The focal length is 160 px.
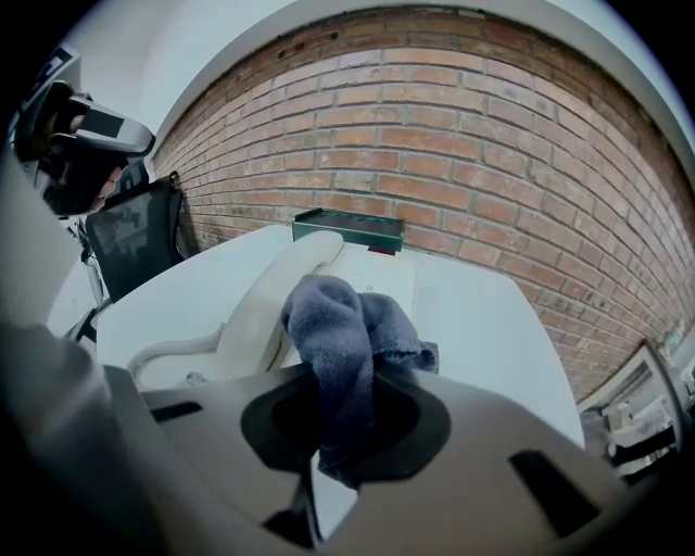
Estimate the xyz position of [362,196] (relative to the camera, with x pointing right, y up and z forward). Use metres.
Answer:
(0.029, 0.223, 0.416)

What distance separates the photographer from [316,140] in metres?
0.380

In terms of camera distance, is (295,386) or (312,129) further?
(312,129)

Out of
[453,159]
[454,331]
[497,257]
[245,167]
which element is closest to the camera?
[454,331]

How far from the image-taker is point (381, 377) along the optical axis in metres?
0.074

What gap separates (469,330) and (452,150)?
1.234 ft

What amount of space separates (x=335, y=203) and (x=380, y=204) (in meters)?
0.136

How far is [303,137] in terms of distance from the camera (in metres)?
0.386

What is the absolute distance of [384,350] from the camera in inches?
3.47

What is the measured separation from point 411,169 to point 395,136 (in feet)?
0.297

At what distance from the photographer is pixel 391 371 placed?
0.078 meters

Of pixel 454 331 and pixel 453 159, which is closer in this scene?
pixel 454 331

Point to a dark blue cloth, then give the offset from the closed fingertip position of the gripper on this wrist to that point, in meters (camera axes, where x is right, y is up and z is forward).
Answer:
[331,316], offset (-0.003, 0.033, -0.024)

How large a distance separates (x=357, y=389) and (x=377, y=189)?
1.419ft

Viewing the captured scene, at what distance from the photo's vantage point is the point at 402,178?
355 millimetres

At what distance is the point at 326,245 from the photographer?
0.202 meters

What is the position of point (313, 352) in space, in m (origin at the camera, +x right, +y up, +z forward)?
(-0.019, -0.037, 0.077)

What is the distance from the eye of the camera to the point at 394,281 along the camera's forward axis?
18.3cm
